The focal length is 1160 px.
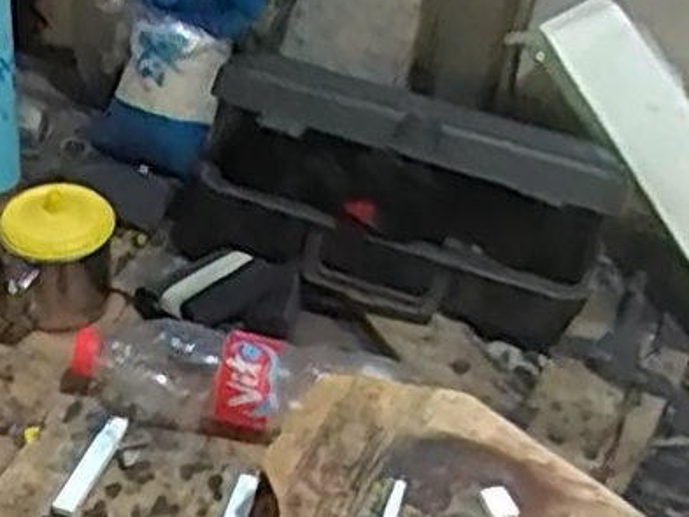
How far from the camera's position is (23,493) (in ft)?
2.245

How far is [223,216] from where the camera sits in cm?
84.2

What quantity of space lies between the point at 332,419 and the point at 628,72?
0.378m

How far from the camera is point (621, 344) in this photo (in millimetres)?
792

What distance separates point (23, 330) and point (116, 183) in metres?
0.204

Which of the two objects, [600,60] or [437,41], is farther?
[437,41]

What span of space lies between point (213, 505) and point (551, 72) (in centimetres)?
45.0

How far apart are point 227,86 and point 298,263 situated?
13.6 centimetres

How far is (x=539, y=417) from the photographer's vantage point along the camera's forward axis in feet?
2.472

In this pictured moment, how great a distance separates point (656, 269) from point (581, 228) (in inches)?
4.78

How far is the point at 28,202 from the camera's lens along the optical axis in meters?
0.781

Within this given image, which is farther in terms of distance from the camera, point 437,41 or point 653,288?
point 437,41

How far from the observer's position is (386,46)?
3.370 ft

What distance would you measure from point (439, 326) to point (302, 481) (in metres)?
0.224

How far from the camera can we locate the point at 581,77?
91.8 cm

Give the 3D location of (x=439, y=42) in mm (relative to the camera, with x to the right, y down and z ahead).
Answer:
(78, -181, 1026)

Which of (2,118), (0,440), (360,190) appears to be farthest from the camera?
(2,118)

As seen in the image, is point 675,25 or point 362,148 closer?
point 362,148

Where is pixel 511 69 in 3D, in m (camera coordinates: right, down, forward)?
(0.130, -0.149, 0.972)

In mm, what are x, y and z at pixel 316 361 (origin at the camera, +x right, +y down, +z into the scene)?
(-18, 66, 739)

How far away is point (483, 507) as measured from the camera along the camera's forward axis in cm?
64.7

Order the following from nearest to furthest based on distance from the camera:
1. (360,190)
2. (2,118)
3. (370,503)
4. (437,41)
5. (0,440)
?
(370,503) → (0,440) → (360,190) → (2,118) → (437,41)

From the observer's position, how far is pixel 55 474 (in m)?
0.701
